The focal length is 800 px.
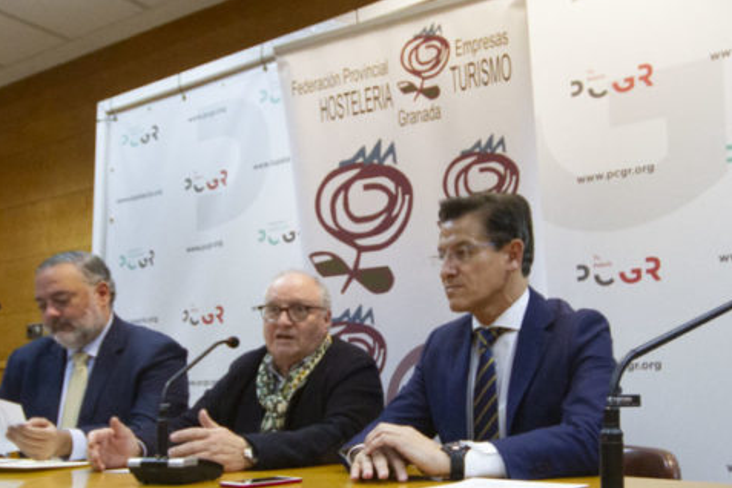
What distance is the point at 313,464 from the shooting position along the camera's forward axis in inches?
80.1

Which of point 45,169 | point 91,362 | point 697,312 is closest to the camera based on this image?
point 697,312

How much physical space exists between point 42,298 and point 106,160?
1.51 metres

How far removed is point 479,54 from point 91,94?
3.10 metres

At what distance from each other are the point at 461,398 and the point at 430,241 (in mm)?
1046

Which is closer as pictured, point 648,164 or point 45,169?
point 648,164

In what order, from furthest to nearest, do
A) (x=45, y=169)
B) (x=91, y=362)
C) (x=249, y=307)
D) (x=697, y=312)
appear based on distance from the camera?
(x=45, y=169), (x=249, y=307), (x=91, y=362), (x=697, y=312)

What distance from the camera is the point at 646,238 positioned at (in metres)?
2.54

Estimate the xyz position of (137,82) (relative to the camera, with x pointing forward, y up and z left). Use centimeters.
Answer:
(504, 94, 136)

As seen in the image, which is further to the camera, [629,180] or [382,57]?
[382,57]

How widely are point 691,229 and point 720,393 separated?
519 millimetres

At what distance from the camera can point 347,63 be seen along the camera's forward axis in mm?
3392

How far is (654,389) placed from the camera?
2.45 metres

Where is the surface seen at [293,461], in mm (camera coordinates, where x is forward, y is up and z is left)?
(1973, -550, 180)

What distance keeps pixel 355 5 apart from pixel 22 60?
2378 mm

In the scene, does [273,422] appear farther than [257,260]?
No

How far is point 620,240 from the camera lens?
258 centimetres

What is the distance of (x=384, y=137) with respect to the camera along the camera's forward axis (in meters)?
3.23

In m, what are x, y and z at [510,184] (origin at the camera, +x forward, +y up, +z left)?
(2.86, 0.20, -0.52)

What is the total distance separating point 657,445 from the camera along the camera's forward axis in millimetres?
2445

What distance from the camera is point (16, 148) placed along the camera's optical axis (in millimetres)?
5701

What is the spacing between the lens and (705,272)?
7.93ft

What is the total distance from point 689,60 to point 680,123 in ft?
0.67
